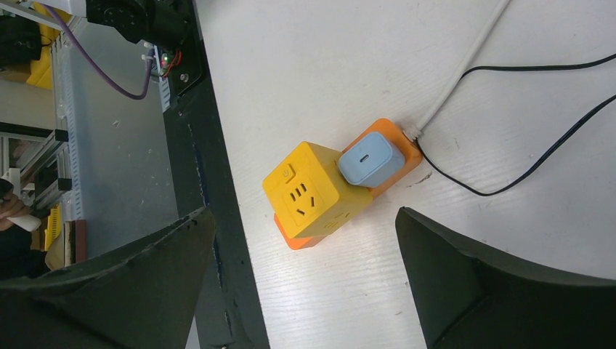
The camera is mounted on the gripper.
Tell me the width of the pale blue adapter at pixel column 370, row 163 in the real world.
about 43 mm

